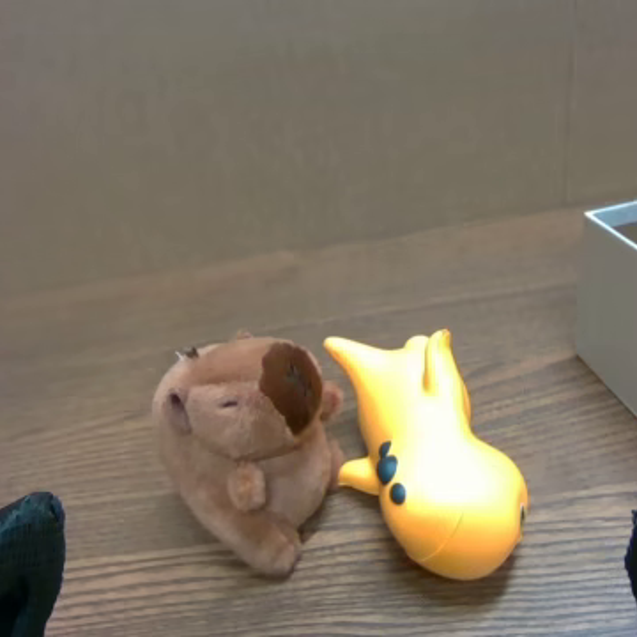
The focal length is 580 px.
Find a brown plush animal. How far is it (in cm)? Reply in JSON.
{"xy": [246, 400], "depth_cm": 24.6}
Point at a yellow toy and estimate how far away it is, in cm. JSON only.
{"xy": [450, 487], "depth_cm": 23.5}
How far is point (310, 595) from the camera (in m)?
0.266
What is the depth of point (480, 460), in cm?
24.7
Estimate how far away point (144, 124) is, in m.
0.542
